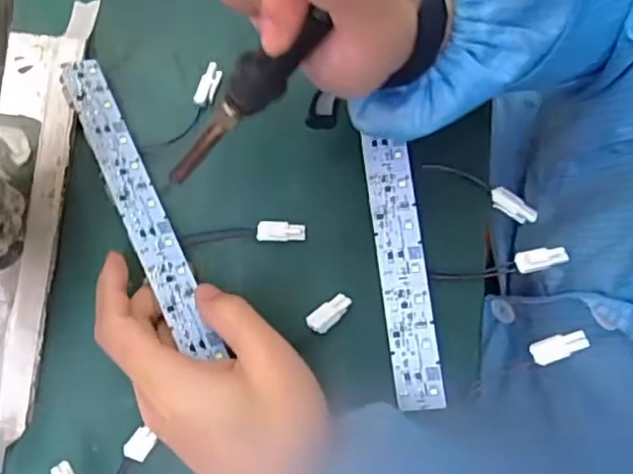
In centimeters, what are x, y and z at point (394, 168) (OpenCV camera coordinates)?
(4.2, -3.8, 36.1)

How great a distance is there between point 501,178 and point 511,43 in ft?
0.726

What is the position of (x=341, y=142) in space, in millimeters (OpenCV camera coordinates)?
(13, -54, 360)

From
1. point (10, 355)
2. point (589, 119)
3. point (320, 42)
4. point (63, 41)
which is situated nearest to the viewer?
point (320, 42)

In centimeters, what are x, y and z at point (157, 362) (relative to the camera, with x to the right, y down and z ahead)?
(-6.9, 5.5, 26.7)

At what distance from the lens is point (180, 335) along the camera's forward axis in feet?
1.006

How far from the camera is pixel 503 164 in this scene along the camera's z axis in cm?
51.5

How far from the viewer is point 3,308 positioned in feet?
1.069

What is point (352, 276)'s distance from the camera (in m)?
0.353

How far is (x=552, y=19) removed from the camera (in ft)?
1.022

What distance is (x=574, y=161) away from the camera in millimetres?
442

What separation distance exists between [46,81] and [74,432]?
199 millimetres

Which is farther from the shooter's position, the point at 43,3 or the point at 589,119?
the point at 589,119

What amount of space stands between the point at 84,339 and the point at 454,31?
246mm

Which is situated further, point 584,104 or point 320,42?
point 584,104

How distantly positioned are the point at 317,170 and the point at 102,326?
0.492 feet

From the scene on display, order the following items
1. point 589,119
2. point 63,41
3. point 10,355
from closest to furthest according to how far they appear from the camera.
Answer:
point 10,355
point 63,41
point 589,119

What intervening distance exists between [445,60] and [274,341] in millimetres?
156

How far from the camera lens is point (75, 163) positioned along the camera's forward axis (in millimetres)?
347

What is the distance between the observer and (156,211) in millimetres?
327

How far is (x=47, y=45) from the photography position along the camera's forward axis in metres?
0.351

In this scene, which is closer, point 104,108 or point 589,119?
point 104,108

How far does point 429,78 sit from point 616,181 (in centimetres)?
16.2
